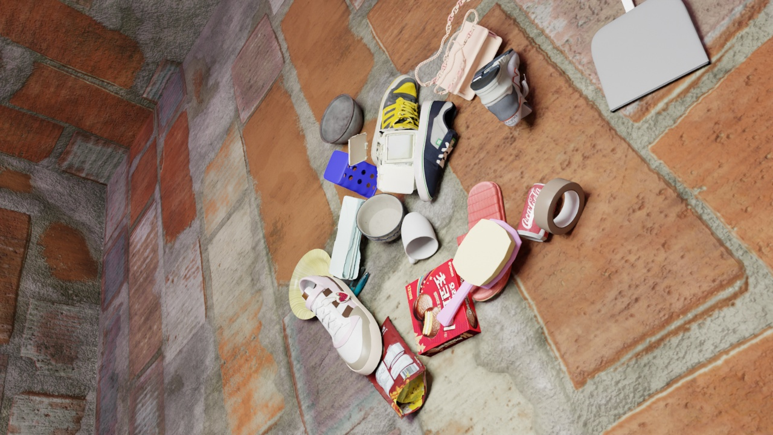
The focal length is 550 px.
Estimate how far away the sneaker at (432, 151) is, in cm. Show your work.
Edge pixels: (442, 100), (425, 201)
Real size across the line of sight ≈ 22.6 cm
Apparent size = √((442 - 425)² + (201 - 100)²) = 102 px
Distance = focal length · real size / apparent size = 550 · 22.6 / 102 = 121.9 cm
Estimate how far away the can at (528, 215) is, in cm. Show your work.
Edge pixels: (534, 183), (540, 241)
Real size across the line of sight ≈ 10.5 cm
Apparent size = √((540 - 534)² + (241 - 183)²) = 58 px
Distance = focal length · real size / apparent size = 550 · 10.5 / 58 = 99.6 cm
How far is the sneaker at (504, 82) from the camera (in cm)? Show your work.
Edge pixels: (489, 62), (527, 115)
Real size across the line of sight ≈ 13.1 cm
Apparent size = √((527 - 489)² + (115 - 62)²) = 65 px
Distance = focal length · real size / apparent size = 550 · 13.1 / 65 = 110.8 cm
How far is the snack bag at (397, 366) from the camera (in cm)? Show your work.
Edge pixels: (380, 326), (427, 390)
Real size across the line of sight ≈ 16.6 cm
Apparent size = √((427 - 380)² + (390 - 326)²) = 79 px
Distance = focal length · real size / apparent size = 550 · 16.6 / 79 = 115.6 cm
